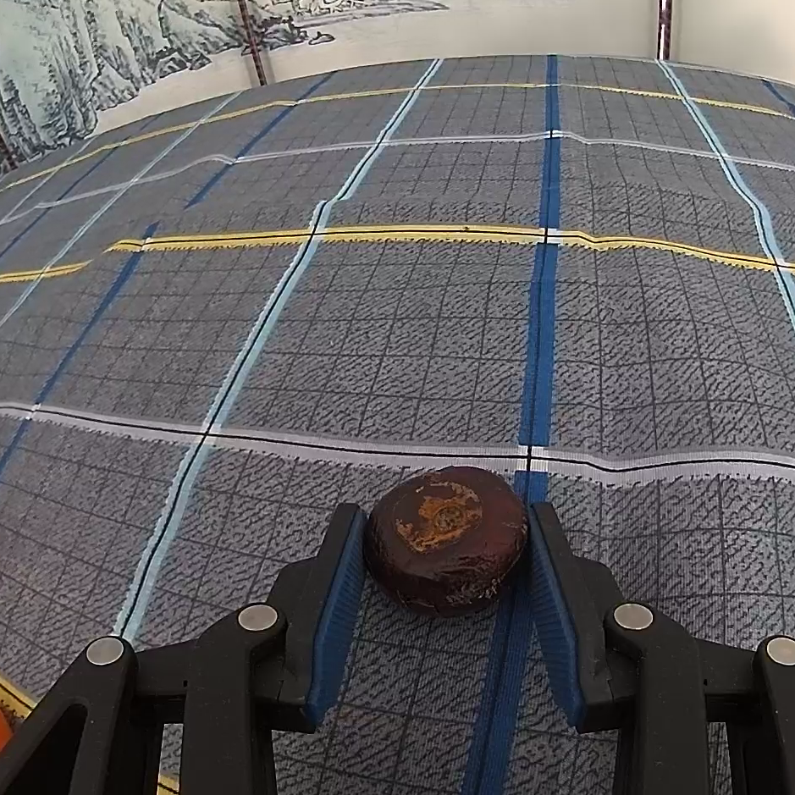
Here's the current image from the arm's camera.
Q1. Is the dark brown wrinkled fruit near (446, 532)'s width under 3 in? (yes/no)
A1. yes

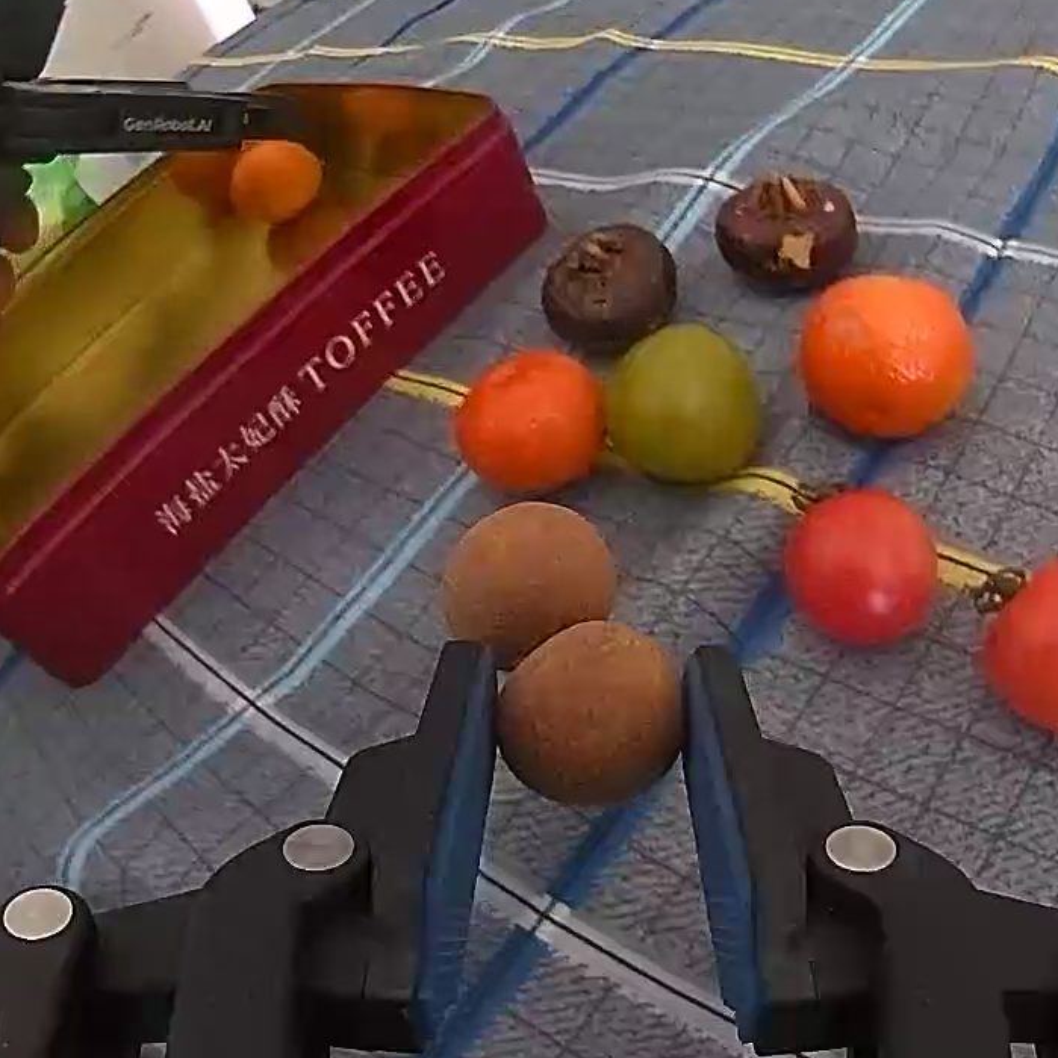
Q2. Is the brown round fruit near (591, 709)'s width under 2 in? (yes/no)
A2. yes

